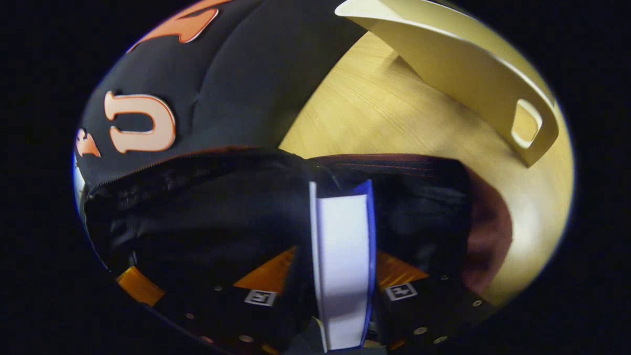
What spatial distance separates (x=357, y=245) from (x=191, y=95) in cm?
46.8

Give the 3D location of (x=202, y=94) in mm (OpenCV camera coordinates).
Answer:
(-279, -229, 296)

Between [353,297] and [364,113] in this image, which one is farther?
[364,113]

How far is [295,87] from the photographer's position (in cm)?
40.8

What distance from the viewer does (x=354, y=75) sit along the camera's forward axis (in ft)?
1.040

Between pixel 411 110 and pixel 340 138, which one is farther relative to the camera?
pixel 340 138

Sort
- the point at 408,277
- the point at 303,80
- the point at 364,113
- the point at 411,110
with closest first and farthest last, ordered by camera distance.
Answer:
the point at 408,277 → the point at 411,110 → the point at 364,113 → the point at 303,80

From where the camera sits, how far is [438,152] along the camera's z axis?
0.175 m

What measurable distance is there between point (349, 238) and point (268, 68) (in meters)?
0.430

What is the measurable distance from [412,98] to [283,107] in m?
0.363

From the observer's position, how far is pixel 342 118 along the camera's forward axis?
0.336 m

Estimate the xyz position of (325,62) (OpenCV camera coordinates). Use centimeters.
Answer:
(2.4, -36.0, 36.2)

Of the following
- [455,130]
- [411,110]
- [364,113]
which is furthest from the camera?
[364,113]

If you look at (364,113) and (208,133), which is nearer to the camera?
(364,113)

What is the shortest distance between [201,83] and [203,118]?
4.68 inches

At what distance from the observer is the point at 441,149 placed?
0.563 ft

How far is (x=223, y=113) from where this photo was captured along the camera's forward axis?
37.9 centimetres

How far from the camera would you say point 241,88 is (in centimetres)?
33.6

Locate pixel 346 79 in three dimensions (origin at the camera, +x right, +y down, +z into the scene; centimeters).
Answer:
(7.2, -26.7, 33.8)

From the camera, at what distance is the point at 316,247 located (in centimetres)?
9.4

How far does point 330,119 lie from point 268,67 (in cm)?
21.8

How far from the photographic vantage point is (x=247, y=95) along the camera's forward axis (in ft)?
1.195

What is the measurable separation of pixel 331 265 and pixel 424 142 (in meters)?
0.209
